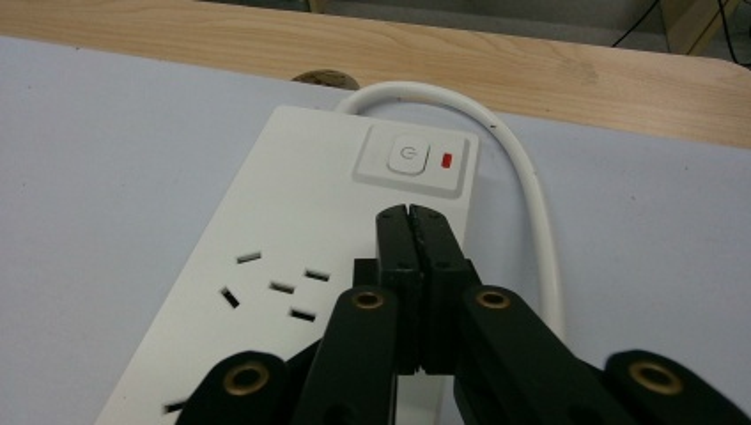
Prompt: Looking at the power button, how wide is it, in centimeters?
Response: 1.2 cm

